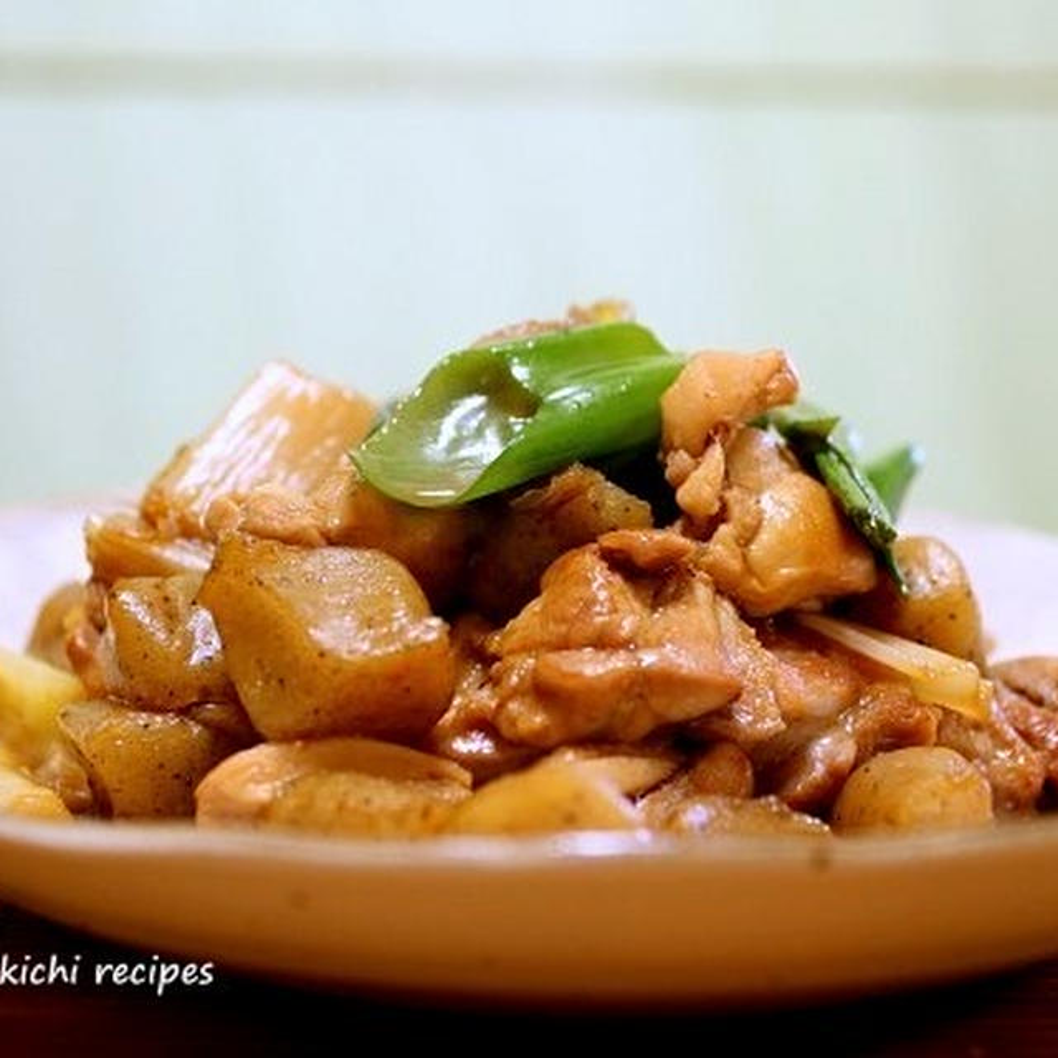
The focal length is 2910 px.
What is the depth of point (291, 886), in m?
0.338
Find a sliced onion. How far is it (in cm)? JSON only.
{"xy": [913, 665], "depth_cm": 42.7}
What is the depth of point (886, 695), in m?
0.421
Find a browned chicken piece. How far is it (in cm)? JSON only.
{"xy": [615, 650], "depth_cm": 39.7}
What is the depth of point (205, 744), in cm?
41.1
